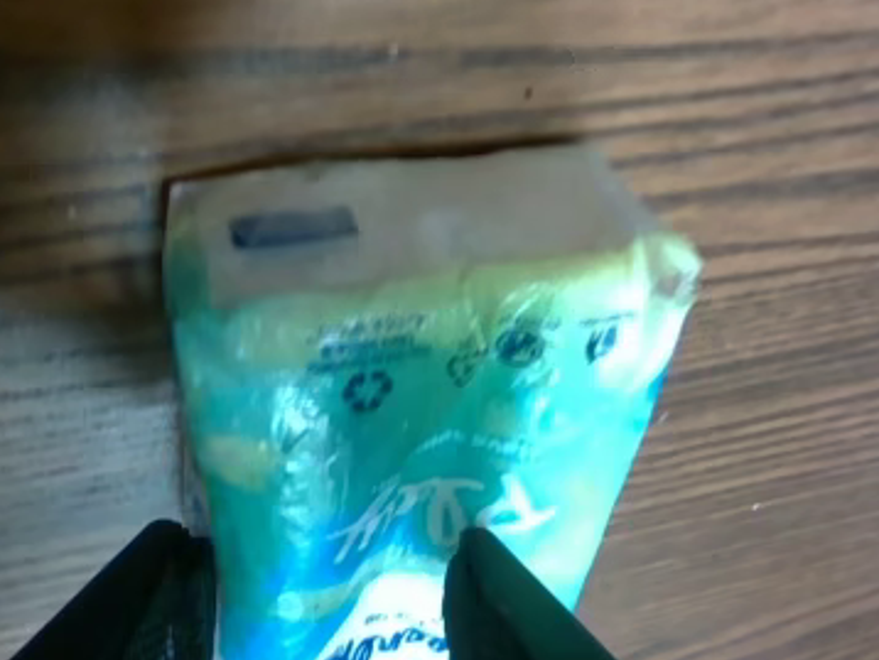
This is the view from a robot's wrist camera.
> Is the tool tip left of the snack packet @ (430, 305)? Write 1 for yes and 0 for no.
1
